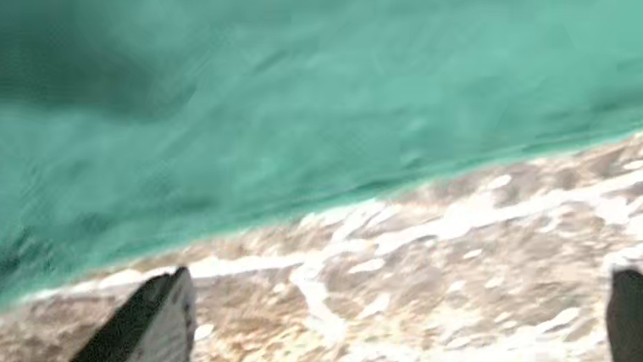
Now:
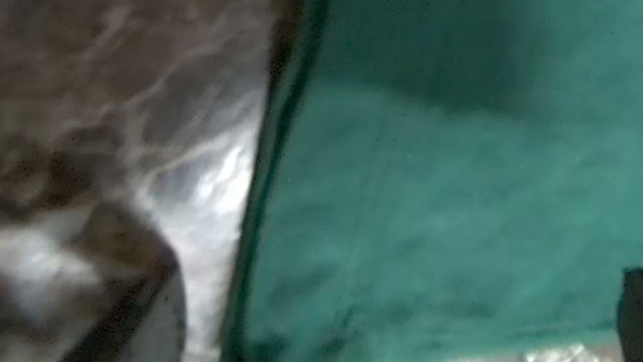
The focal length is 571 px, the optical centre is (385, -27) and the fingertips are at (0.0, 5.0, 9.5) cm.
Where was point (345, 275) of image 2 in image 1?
[2, 206]
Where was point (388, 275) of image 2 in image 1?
[63, 195]
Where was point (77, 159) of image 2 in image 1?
out of view
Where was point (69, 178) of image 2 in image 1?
out of view
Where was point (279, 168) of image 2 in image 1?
out of view
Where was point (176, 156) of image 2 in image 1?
out of view
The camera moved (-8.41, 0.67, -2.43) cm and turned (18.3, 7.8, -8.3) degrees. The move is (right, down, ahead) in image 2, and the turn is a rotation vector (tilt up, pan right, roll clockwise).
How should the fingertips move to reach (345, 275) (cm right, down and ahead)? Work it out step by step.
In image 1: (2, 206)
Lens distortion: small
With the camera's turn undone = (2, 206) rotated by (-18.3, -7.8, 8.3) degrees = (-285, 420)
Parallax in x = -285 − 345 = -630 px
Pixels from centre = -285 − 385 = -670 px
Depth = (focal length × move right − pixels from centre × move ahead) ÷ parallax = (571 × (-8.41) − (-670) × (-2.43)) ÷ (-630) = (-4802.11 − 1628.1) ÷ (-630) = -6430.21 ÷ (-630) = 10.2 cm
Right of the camera ≈ -0.7 cm
Down from the camera ≈ 5.1 cm
Offset = (right, down, depth) − fingertips = (-0.7, 5.1, 10.2) − (0.0, 5.0, 9.5) = (-0.7, 0.1, 0.7) cm
Between the fingers? maybe
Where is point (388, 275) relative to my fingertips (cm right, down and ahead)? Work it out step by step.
In image 1: (63, 195)
Lens distortion: small
With the camera's turn undone = (63, 195) rotated by (-18.3, -7.8, 8.3) degrees = (-188, 409)
Parallax in x = -188 − 388 = -576 px
Pixels from centre = -188 − 385 = -573 px
Depth = (focal length × move right − pixels from centre × move ahead) ÷ parallax = (571 × (-8.41) − (-573) × (-2.43)) ÷ (-576) = (-4802.11 − 1392.39) ÷ (-576) = -6194.5 ÷ (-576) = 10.8 cm
Right of the camera ≈ 0.1 cm
Down from the camera ≈ 5.3 cm
Offset = (right, down, depth) − fingertips = (0.1, 5.3, 10.8) − (0.0, 5.0, 9.5) = (0.1, 0.3, 1.3) cm
Between the fingers? maybe
